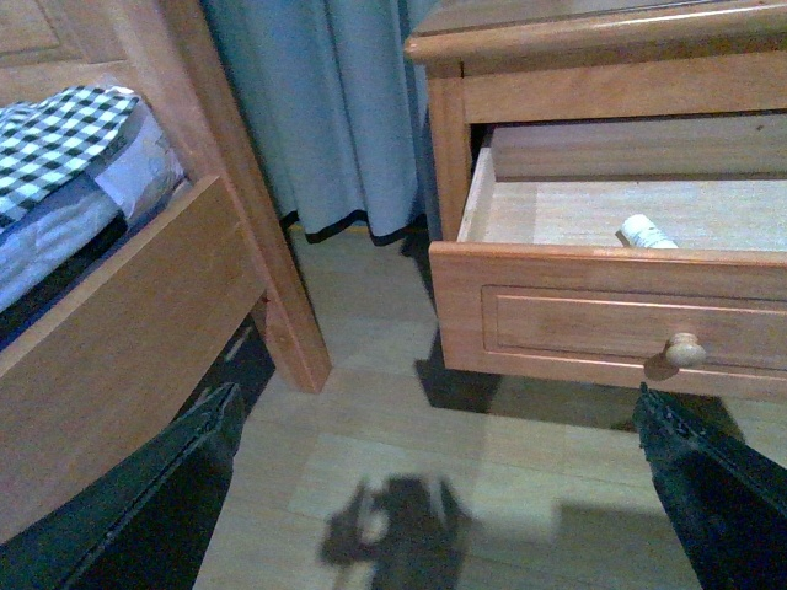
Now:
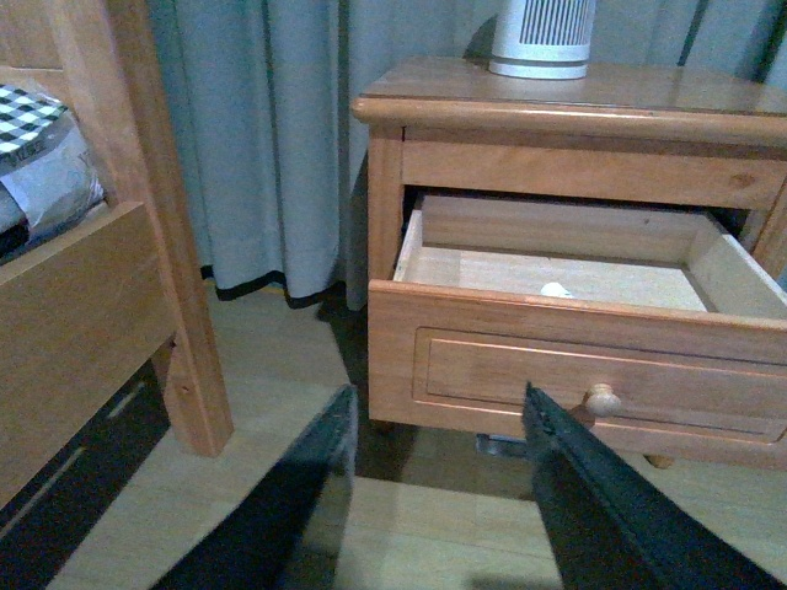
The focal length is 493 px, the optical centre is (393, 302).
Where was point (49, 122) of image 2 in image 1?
[125, 117]
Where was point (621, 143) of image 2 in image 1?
[720, 43]
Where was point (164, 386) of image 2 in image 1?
[264, 335]
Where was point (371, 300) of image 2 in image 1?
[433, 262]
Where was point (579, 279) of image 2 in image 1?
[673, 204]
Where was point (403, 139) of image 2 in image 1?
[463, 75]
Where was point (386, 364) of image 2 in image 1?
[456, 321]
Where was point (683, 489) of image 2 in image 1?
out of view
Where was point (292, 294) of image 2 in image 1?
[375, 233]
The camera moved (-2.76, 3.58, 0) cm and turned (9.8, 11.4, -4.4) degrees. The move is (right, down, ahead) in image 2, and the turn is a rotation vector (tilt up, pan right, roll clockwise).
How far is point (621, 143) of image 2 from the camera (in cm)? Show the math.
Match in image 1: (720, 43)
Lens distortion: small
Without the rotation = (720, 43) rotated by (-9.8, -11.4, 4.4) degrees = (591, 180)
Parallax in y = 180 - 143 = 37 px
Pixels from centre = 180 - 302 = -122 px
Depth = (focal length × move down - pixels from centre × move ahead) / parallax = (493 × 3.58 - (-122) × 0) / 37 = (1764.94 - 0) / 37 = 1764.94 / 37 = 47.7 cm
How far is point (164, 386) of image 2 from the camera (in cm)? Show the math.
Match in image 1: (264, 335)
Lens distortion: small
Without the rotation = (264, 335) rotated by (-9.8, -11.4, 4.4) degrees = (141, 413)
Parallax in y = 413 - 386 = 27 px
Pixels from centre = 413 - 302 = 111 px
Depth = (focal length × move down - pixels from centre × move ahead) / parallax = (493 × 3.58 - 111 × 0) / 27 = (1764.94 - 0) / 27 = 1764.94 / 27 = 65.4 cm
